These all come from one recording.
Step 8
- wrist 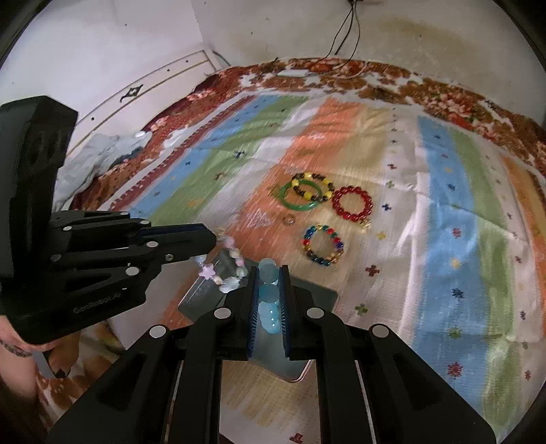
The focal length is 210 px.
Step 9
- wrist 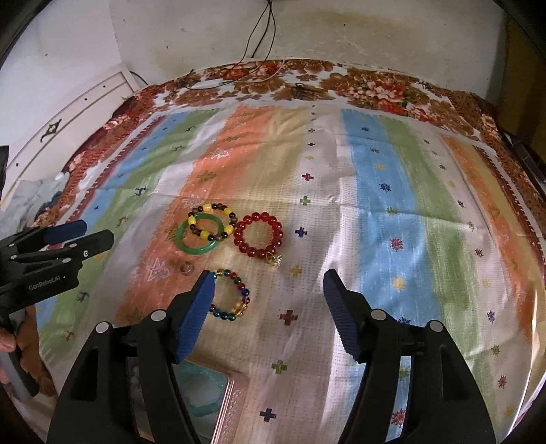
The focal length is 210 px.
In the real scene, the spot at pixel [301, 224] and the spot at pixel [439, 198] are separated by 11.1 inches, point to point.
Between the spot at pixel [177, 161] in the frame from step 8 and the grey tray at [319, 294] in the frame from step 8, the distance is 20.1 inches.
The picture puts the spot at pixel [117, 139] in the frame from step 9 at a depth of 22.9 inches.
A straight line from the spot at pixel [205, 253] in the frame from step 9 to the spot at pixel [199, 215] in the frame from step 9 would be 2.8 inches long.
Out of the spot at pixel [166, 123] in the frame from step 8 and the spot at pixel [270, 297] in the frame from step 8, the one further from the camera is the spot at pixel [166, 123] in the frame from step 8.
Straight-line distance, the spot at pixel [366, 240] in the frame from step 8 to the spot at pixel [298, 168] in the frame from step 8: 7.9 inches.
